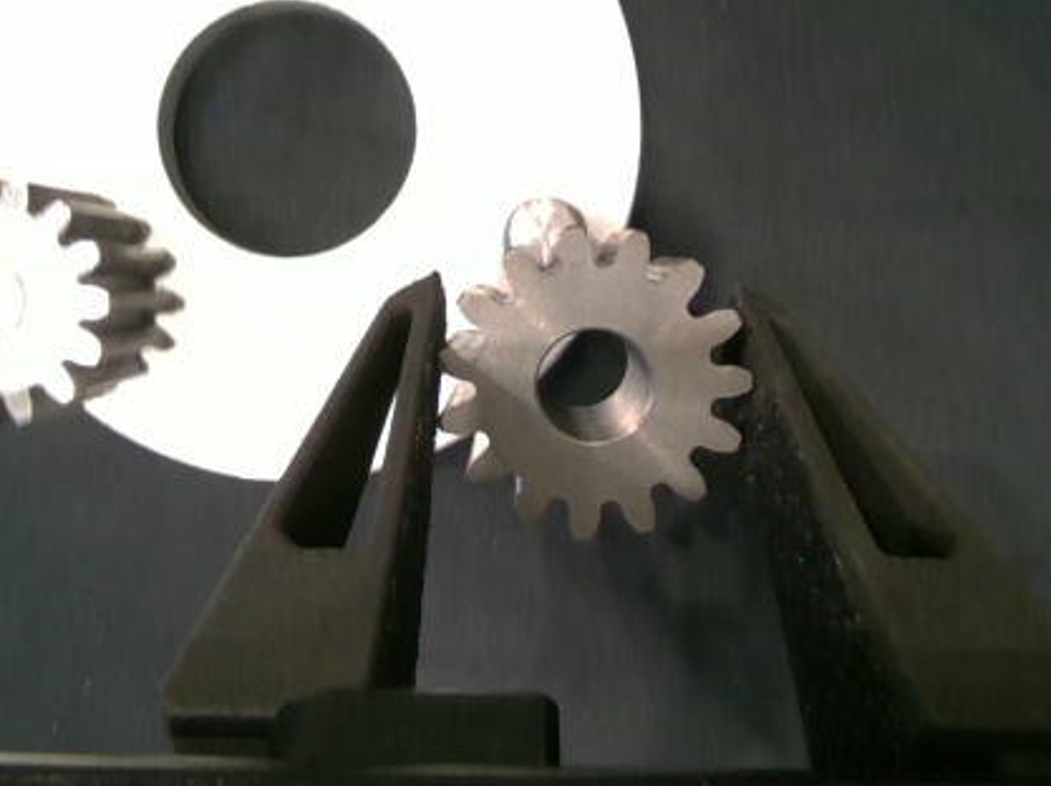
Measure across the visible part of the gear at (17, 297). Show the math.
Actual size: about 4.1 cm
Edges: (12, 185), (24, 422)
Size in the image = sqrt((24 - 12)^2 + (422 - 185)^2) = 237 px
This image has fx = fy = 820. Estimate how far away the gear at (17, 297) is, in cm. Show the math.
Depth = focal length * actual size / size in the image = 820 * 4.1 / 237 = 14.2 cm
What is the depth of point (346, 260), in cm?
16.2
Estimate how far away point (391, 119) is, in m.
0.167
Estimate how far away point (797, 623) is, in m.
0.093
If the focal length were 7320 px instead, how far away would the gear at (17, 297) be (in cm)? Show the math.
Depth = focal length * actual size / size in the image = 7320 * 4.1 / 237 = 126.6 cm
